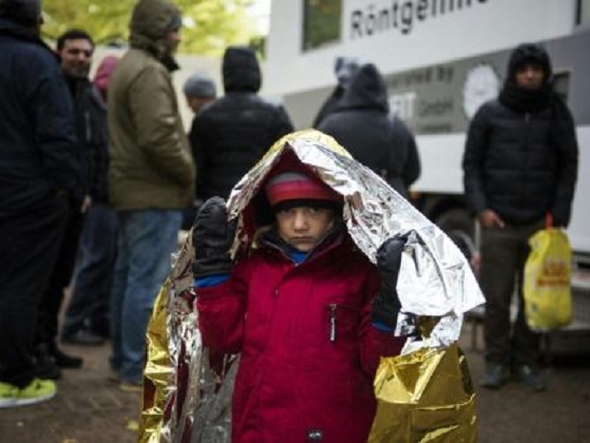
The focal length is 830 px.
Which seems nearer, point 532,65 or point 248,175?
point 248,175

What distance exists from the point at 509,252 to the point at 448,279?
10.3 feet

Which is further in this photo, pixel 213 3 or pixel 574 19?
pixel 213 3

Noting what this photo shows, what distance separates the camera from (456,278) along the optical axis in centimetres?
219

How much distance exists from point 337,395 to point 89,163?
3.46m

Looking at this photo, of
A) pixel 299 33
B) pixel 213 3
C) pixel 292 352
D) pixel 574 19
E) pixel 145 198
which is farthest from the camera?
pixel 213 3

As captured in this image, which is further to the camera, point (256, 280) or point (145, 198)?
point (145, 198)

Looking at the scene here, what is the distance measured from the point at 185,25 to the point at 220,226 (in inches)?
648

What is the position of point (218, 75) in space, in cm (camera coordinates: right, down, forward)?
(-139, -263, 1493)

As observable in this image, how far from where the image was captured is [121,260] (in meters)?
4.79

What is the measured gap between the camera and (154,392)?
263 cm

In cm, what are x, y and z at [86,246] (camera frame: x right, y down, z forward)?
(-152, 18, 605)

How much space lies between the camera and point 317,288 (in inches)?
93.2

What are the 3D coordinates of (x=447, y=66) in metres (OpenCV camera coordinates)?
(1.30, -1.32, 7.06)

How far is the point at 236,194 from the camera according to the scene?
2.47 meters

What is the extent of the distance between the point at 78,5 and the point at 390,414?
552 inches

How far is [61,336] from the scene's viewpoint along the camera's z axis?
6099 mm

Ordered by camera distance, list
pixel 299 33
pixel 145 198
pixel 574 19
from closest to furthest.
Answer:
pixel 145 198 → pixel 574 19 → pixel 299 33

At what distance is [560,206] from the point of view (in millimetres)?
5018

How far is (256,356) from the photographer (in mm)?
2380

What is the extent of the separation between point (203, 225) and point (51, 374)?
2.97m

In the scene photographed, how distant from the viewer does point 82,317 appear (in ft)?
19.7

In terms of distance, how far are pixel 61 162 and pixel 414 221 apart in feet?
7.55
